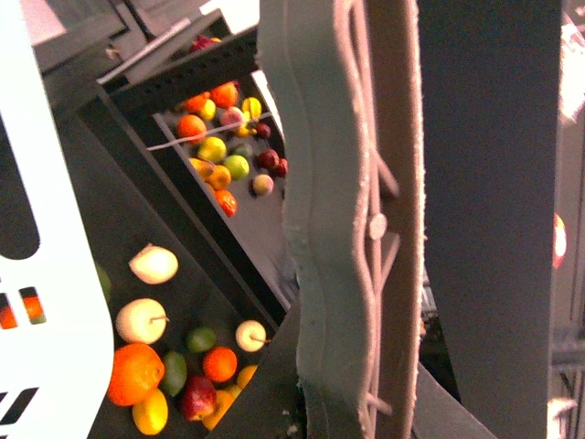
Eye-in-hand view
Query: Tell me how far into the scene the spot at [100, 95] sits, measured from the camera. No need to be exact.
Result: about 67 centimetres
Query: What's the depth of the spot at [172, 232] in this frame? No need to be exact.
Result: about 84 centimetres
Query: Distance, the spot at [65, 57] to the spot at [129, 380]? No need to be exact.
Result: about 51 centimetres
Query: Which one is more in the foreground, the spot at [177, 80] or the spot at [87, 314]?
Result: the spot at [87, 314]
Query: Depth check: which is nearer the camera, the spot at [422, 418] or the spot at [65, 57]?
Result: the spot at [422, 418]
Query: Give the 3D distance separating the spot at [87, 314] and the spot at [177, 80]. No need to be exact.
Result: about 55 centimetres
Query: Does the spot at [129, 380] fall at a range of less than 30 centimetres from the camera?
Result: no
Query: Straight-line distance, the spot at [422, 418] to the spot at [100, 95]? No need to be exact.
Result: about 77 centimetres
